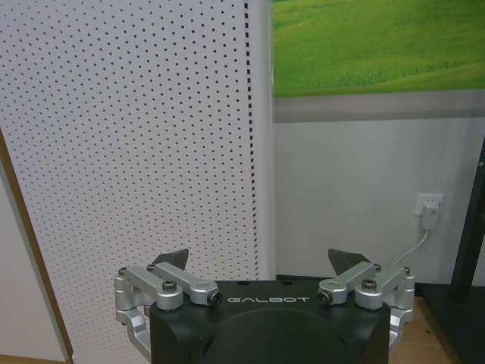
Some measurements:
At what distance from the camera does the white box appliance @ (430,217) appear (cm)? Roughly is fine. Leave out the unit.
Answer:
102
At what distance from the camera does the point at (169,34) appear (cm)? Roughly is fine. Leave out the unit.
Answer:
49
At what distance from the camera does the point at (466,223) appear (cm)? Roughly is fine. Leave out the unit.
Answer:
92
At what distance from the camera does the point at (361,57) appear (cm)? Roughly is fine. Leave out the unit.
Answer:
91
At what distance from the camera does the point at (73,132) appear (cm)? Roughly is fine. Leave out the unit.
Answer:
58
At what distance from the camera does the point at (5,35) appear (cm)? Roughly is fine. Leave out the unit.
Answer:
53
